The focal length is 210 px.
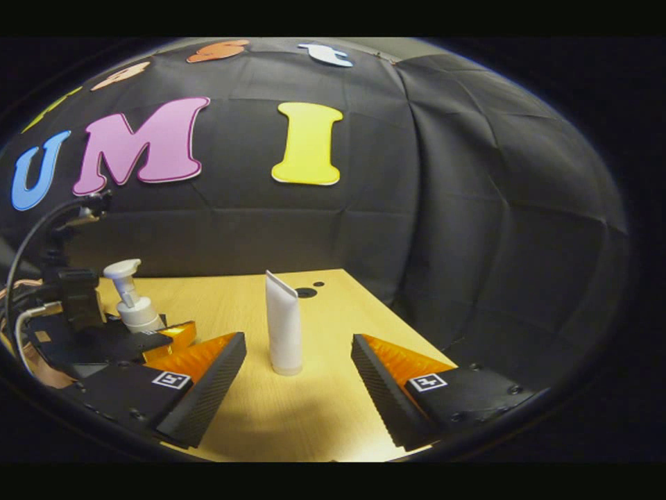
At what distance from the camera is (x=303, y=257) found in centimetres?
57.0

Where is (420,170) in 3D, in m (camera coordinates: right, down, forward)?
(0.311, -0.307, 0.610)

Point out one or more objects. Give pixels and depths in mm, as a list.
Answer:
- tube [282, 326]: 181 mm
- pale wood-grain desk [337, 298]: 427 mm

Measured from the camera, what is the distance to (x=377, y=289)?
739 mm

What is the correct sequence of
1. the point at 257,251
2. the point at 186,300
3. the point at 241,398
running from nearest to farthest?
the point at 241,398 < the point at 186,300 < the point at 257,251

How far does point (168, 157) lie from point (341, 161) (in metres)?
0.432

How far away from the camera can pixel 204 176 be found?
38.2 cm

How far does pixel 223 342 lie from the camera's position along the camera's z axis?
0.363 feet

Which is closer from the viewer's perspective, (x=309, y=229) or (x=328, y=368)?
(x=328, y=368)

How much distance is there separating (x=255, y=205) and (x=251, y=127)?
229 millimetres

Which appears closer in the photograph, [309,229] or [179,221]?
[179,221]

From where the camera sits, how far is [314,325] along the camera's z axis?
320mm

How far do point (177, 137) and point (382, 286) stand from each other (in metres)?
0.821

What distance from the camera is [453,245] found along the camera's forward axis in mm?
601

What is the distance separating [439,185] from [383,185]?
0.701ft

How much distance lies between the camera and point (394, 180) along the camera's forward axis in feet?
1.914

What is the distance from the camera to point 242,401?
14.6 centimetres

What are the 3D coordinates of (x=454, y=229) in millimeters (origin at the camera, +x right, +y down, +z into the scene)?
(405, -84, 590)
